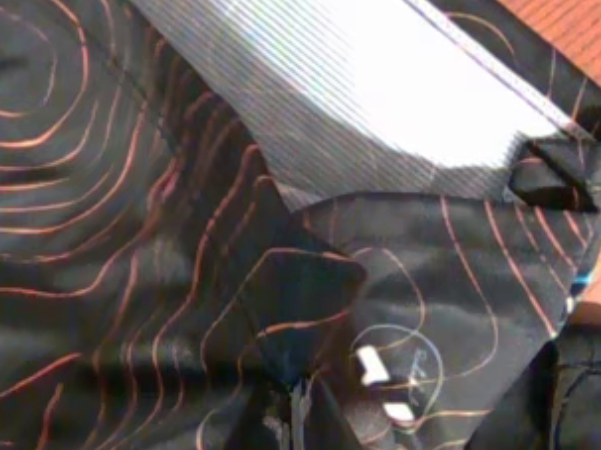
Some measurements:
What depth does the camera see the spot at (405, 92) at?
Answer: Approximately 0.222 meters
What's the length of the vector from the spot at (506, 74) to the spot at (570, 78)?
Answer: Approximately 0.021 meters
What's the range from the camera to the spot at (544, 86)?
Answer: Approximately 0.217 meters
